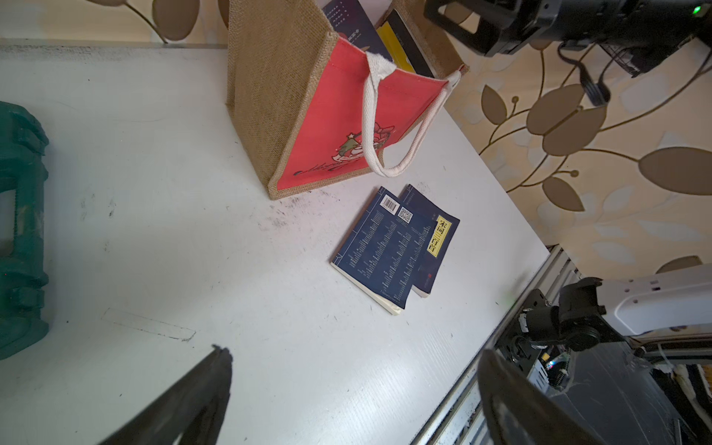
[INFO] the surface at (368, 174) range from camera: 50.5 centimeters
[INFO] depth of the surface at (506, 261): 56.0 centimeters
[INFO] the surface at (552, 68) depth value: 58.5 centimeters
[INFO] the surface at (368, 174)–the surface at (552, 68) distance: 51.1 centimeters
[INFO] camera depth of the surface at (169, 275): 30.2 centimeters
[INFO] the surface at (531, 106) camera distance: 63.7 centimeters
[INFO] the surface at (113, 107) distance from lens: 36.1 centimeters
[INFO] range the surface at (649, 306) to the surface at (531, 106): 48.9 centimeters
